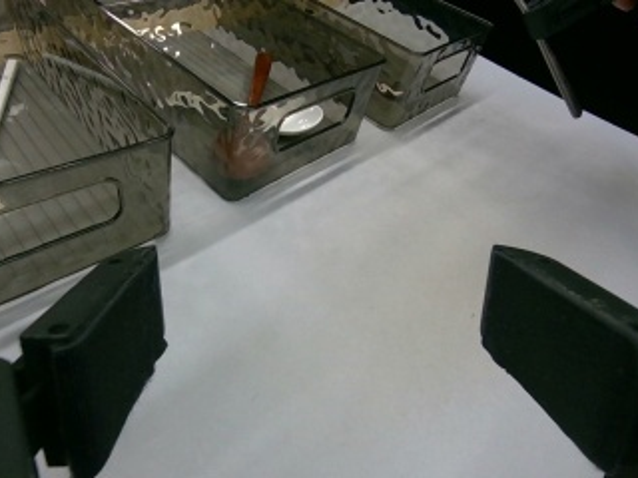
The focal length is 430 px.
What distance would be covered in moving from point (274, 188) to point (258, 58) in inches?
6.04

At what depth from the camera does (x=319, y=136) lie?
33.6cm

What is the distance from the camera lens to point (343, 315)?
0.261m

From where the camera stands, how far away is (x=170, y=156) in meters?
0.229

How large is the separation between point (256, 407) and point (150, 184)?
5.12 inches

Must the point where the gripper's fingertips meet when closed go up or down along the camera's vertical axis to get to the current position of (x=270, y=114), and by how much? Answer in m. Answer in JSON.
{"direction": "up", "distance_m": 0.085}

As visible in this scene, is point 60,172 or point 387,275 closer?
point 60,172

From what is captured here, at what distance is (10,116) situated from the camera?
0.307 meters

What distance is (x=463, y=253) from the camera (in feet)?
1.060

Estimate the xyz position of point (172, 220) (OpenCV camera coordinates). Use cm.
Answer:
(-9.7, -1.2, 27.9)

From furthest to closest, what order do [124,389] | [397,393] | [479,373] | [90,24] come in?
[90,24] > [479,373] > [397,393] > [124,389]

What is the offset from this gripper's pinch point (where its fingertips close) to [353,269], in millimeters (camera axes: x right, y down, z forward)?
(21, 13, 174)

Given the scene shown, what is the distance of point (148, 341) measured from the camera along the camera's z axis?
0.088 m

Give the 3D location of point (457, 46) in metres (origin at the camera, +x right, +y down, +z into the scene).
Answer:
(0.127, -0.178, 0.408)

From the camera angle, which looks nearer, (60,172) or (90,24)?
(60,172)

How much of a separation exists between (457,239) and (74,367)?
0.305 metres

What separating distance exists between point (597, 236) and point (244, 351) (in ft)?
1.037

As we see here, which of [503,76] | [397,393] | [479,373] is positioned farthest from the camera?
[503,76]

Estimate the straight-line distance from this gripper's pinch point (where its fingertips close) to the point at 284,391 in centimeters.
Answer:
13.0

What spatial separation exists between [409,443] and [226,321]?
114 millimetres

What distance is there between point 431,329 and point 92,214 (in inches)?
8.79

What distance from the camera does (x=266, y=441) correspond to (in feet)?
0.664

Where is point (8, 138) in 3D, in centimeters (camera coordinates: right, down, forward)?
(-22.0, -7.2, 29.1)

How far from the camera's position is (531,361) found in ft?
0.287

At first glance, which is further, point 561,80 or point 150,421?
point 561,80

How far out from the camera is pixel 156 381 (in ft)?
0.683

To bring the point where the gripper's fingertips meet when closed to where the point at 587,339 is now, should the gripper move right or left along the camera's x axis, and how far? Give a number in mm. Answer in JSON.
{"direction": "right", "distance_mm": 43}
